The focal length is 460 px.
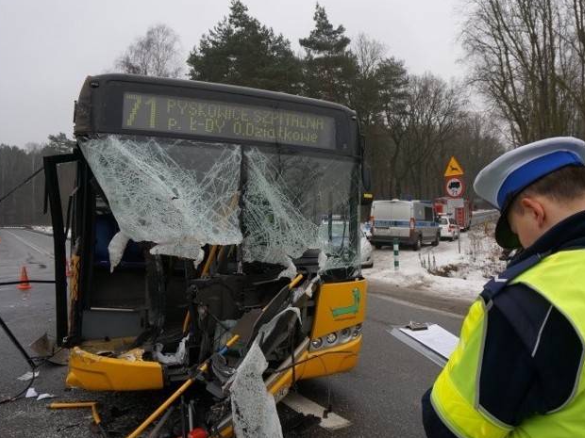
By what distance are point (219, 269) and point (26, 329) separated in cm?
536

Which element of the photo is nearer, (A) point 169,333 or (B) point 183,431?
(B) point 183,431

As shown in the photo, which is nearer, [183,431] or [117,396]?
[183,431]

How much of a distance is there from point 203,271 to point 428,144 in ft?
135

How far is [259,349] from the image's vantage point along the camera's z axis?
2991 millimetres

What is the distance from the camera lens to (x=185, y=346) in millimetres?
3789

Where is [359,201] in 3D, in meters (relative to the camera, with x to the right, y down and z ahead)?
(0.66, -0.18, 4.52)

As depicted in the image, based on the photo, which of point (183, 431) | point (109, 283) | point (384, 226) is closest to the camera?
point (183, 431)

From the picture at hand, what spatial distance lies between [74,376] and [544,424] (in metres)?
3.67

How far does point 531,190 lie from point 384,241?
763 inches

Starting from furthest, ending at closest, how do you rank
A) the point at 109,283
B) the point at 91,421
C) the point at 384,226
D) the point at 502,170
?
the point at 384,226, the point at 109,283, the point at 91,421, the point at 502,170

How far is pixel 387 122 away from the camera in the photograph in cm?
3882

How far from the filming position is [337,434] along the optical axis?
11.8 feet

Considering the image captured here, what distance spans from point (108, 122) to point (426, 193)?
185 feet

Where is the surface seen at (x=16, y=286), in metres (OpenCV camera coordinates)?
(-7.77, 1.92, 13.38)

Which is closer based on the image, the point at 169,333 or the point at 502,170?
the point at 502,170

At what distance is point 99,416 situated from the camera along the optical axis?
3953 millimetres

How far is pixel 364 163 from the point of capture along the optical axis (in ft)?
15.0

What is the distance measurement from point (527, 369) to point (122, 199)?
328 centimetres

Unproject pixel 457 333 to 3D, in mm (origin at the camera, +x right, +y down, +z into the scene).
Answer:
(2451, 1712, 6765)

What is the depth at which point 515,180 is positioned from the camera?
134 cm

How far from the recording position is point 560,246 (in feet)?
3.75

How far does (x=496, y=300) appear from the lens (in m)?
1.12
